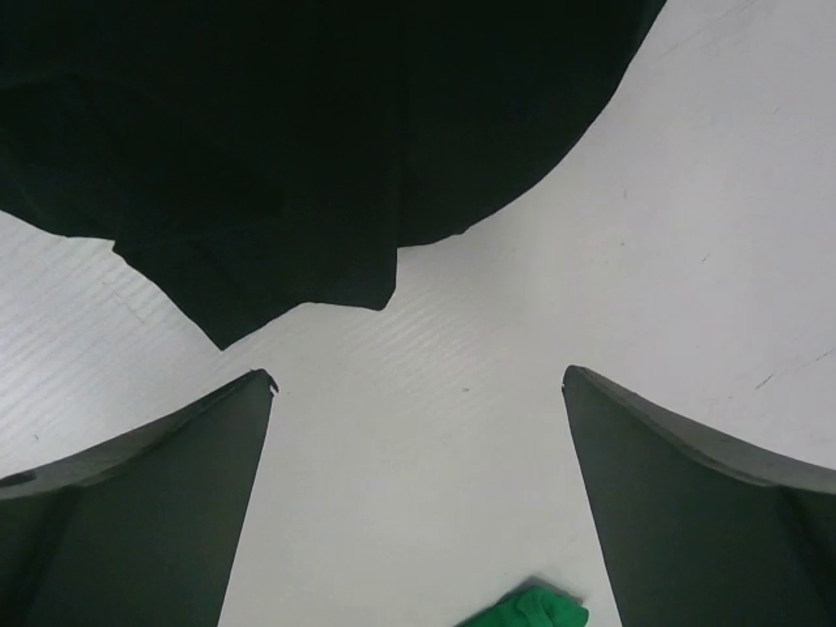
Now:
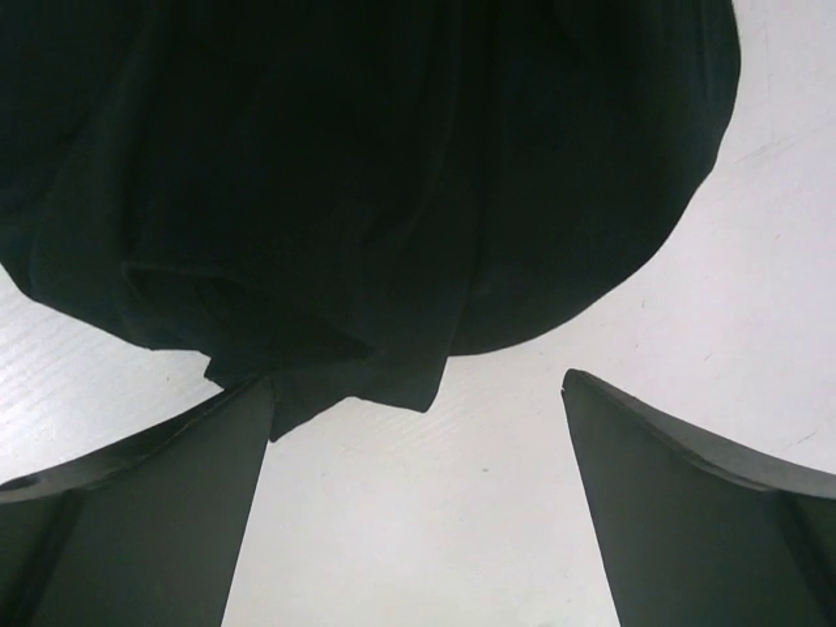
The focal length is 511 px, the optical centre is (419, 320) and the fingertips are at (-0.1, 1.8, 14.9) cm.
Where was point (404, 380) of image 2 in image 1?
[354, 278]
